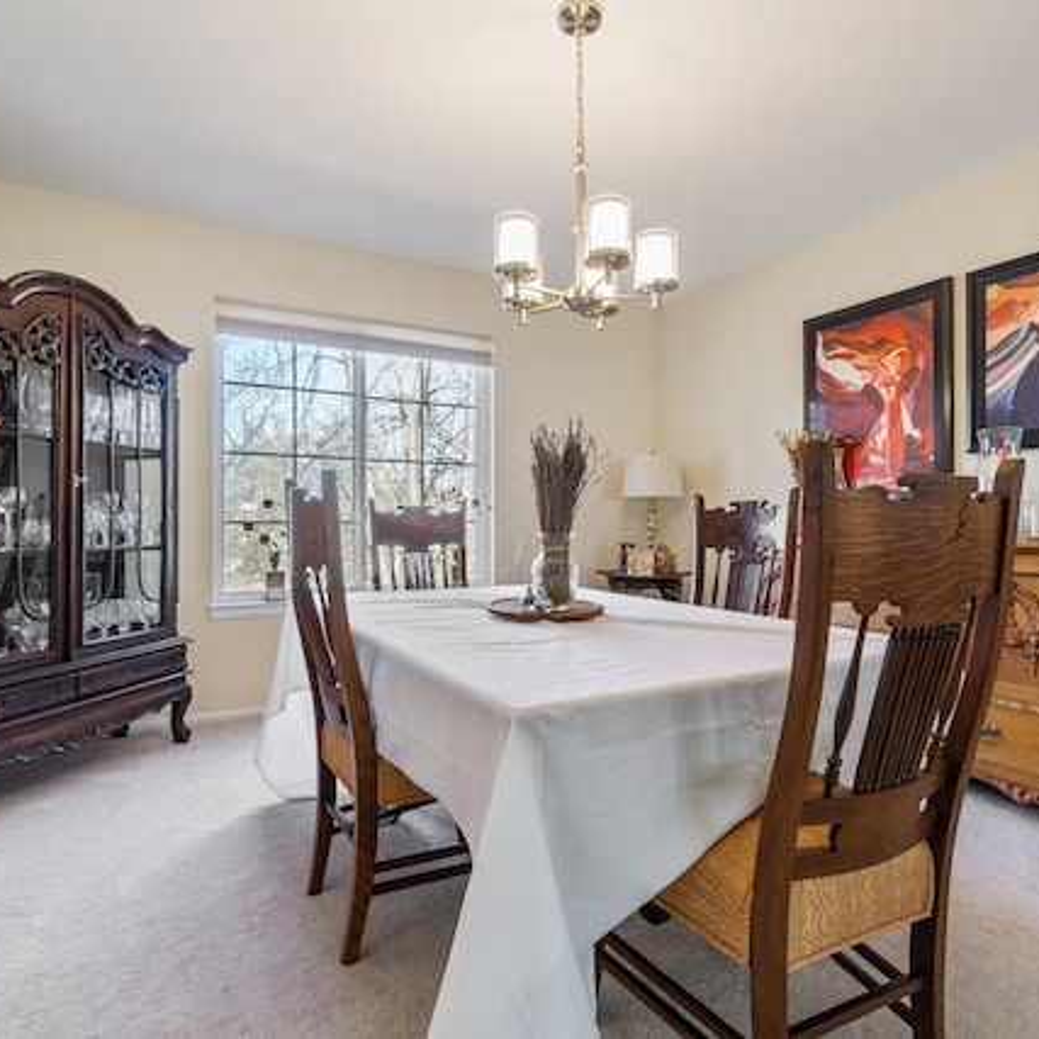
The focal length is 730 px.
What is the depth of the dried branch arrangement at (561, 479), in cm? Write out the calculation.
Opposite edges: (545, 424), (558, 539)
True size ≈ 30.2 cm
Size in the image = sqrt((558 - 545)^2 + (539 - 424)^2) = 116 px
Depth = focal length * true size / size in the image = 730 * 30.2 / 116 = 190.1 cm
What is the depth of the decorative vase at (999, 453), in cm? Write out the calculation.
Opposite edges: (993, 427), (990, 491)
True size ≈ 25.4 cm
Size in the image = sqrt((993 - 990)^2 + (491 - 427)^2) = 64 px
Depth = focal length * true size / size in the image = 730 * 25.4 / 64 = 289.7 cm
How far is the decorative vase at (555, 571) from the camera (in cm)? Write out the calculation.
Opposite edges: (549, 532), (549, 609)
True size ≈ 21.3 cm
Size in the image = 609 - 532 = 77 px
Depth = focal length * true size / size in the image = 730 * 21.3 / 77 = 201.9 cm
